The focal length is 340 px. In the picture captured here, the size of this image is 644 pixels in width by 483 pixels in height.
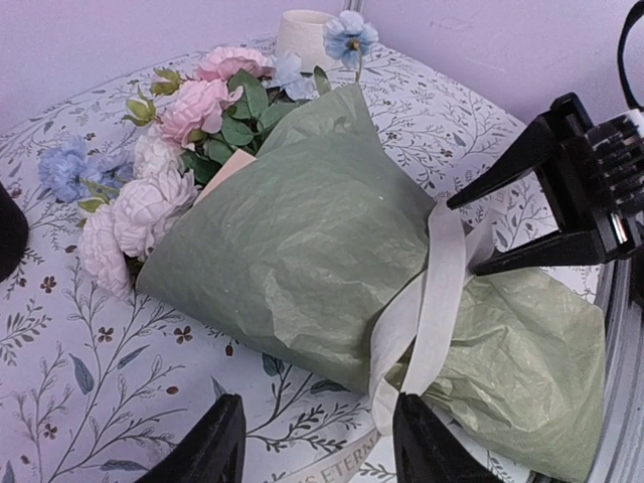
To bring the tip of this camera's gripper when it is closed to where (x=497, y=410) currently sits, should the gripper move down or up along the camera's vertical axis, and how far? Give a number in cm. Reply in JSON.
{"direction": "down", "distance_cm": 4.7}

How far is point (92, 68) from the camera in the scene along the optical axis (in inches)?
15.89

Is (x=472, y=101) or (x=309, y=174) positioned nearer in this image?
(x=309, y=174)

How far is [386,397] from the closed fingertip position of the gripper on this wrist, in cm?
8.3

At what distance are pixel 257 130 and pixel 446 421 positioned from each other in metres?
0.266

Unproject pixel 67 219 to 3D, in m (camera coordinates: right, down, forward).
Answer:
(-0.242, -0.017, 0.270)

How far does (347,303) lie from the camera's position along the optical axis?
178 millimetres

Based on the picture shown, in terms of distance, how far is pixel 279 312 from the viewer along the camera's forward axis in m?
0.178

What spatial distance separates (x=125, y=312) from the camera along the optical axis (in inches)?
8.98

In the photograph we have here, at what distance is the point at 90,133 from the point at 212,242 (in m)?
0.319

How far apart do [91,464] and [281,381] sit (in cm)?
14.7

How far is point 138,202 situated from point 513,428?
260 mm

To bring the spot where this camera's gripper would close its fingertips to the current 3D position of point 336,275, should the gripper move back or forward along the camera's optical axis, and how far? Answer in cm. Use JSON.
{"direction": "forward", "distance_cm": 8.6}

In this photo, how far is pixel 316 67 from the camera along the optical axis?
27.8cm

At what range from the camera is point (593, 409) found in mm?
160

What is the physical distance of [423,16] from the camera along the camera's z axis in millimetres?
614

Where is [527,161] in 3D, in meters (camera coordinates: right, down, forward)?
(0.116, -0.042, 0.164)

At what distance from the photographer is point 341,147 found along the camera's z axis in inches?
9.23

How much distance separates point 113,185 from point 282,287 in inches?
8.08

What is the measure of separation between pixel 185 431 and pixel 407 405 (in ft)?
0.553

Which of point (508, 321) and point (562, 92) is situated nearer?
point (508, 321)

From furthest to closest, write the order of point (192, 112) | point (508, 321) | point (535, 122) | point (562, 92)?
point (562, 92) → point (192, 112) → point (508, 321) → point (535, 122)

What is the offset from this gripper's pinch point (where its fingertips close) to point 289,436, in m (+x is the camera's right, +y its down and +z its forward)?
(-0.019, 0.076, 0.101)

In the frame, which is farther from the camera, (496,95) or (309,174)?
(496,95)

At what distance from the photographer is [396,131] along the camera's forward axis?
42.9 cm

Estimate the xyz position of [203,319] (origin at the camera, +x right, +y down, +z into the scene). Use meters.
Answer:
(-0.069, 0.049, 0.194)

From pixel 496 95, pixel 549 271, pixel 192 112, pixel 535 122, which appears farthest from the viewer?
pixel 496 95
